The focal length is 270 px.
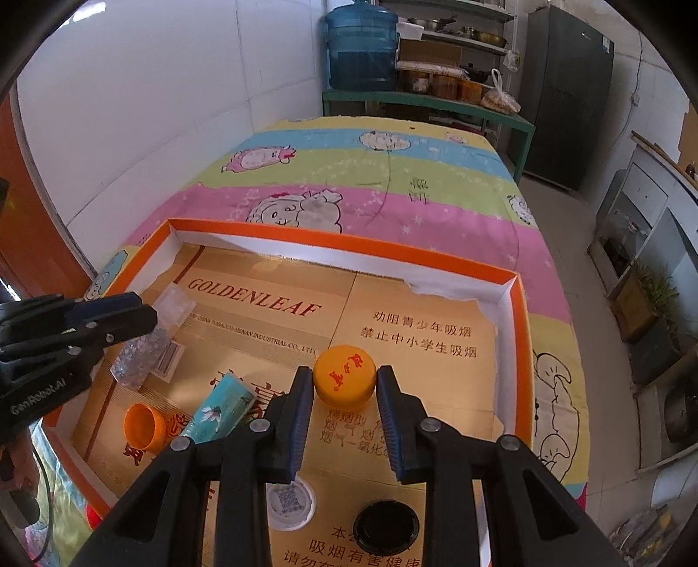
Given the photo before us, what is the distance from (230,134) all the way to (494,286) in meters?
0.523

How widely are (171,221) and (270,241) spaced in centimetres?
11.2

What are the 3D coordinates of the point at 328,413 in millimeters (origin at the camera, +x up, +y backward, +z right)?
(-57, -132, -9)

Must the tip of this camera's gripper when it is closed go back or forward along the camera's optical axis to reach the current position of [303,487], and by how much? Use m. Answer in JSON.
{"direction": "back", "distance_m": 0.027}

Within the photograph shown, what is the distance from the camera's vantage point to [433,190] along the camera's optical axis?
0.911 ft

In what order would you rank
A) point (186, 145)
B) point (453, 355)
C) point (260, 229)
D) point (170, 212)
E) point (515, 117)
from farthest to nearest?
1. point (515, 117)
2. point (186, 145)
3. point (170, 212)
4. point (260, 229)
5. point (453, 355)

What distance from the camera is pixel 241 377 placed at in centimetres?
14.3

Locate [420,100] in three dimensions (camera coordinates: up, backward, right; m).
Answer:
(0.728, -0.720, 0.265)

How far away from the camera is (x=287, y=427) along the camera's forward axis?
76 mm

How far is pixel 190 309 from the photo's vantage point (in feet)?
0.542

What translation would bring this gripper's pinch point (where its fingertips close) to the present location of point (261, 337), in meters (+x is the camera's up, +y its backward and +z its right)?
(0.016, -0.032, -0.054)

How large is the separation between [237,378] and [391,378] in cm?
8.2

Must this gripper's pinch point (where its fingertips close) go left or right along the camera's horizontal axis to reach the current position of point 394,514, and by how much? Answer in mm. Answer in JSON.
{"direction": "right", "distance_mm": 21}

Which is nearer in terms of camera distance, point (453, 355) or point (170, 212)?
point (453, 355)

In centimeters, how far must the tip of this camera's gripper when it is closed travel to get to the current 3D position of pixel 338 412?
2.1

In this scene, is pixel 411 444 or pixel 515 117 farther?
pixel 515 117

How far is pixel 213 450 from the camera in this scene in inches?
2.58

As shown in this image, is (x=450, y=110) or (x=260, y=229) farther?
(x=450, y=110)

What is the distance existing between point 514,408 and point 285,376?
128 mm

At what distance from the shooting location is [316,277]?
193 mm

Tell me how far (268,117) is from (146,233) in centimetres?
45.6

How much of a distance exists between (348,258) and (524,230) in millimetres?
204

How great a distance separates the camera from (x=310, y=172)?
31.0cm

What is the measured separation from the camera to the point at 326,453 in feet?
0.393

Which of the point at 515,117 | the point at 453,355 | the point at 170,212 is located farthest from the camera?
the point at 515,117

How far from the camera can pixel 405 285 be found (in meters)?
0.187

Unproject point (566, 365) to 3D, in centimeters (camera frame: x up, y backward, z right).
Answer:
(-4.5, -14.5, 16.3)
